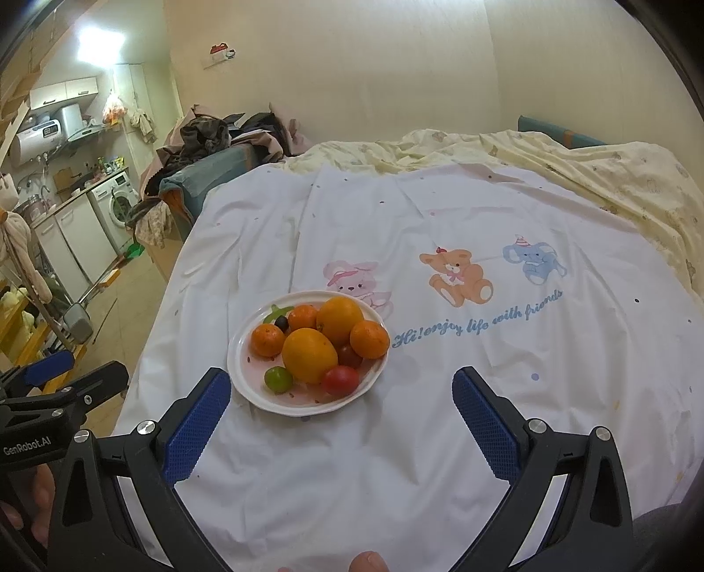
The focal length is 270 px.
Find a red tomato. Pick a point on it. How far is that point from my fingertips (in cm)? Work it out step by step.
Where the fingertips would meet: at (344, 368), depth: about 12.9 cm
Red tomato: at (341, 380), depth: about 26.1 cm
Ahead = object depth - fingertip depth = 26.1 - 12.9 = 13.2 cm
Right of the fingertips: about -0.2 cm
Down from the fingertips: about 5.0 cm
Straight-line distance = sqrt(ahead^2 + right^2 + down^2) = sqrt(13.2^2 + (-0.2)^2 + 5.0^2) = 14.1 cm
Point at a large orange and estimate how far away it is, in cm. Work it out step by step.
Location: (309, 354)
Edge pixels: (288, 336), (325, 371)
Size in pixels = sqrt((325 - 288)^2 + (371 - 336)^2) = 51 px
True size: about 5.5 cm
Distance = focal length * true size / size in pixels = 270 * 5.5 / 51 = 29.1 cm
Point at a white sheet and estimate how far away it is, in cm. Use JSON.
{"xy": [390, 473], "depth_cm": 20.1}
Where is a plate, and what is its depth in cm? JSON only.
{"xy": [304, 400], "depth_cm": 28.1}
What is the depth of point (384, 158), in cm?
93.8
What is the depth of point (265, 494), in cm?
19.6
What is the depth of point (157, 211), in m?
0.719
